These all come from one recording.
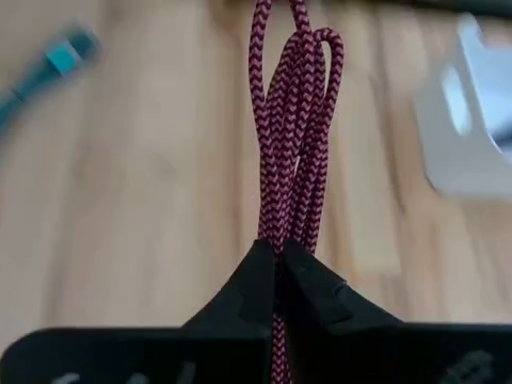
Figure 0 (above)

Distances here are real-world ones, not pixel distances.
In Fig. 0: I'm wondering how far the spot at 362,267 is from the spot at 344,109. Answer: 15.4 cm
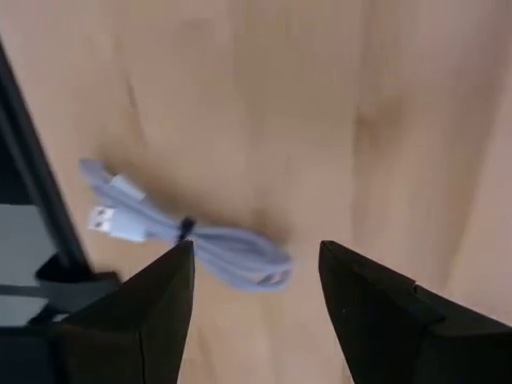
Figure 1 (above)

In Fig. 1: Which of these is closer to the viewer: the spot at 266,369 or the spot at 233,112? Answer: the spot at 233,112
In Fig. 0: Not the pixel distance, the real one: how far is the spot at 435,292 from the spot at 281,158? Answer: 25.0 cm
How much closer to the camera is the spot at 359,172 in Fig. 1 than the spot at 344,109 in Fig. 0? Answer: 18.5 cm
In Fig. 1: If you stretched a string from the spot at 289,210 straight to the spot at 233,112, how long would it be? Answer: 5.5 cm
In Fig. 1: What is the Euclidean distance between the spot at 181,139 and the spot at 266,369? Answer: 16.9 cm
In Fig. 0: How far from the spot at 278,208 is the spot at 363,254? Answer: 20.9 cm
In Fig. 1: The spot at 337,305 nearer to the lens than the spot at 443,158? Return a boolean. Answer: true
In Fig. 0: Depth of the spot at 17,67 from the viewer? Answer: 29.8 cm
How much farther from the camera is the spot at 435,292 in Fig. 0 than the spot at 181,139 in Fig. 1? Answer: 12.9 cm
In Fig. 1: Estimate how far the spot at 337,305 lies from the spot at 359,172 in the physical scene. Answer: 7.9 cm
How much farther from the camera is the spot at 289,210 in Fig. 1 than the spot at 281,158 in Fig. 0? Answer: 6.6 cm
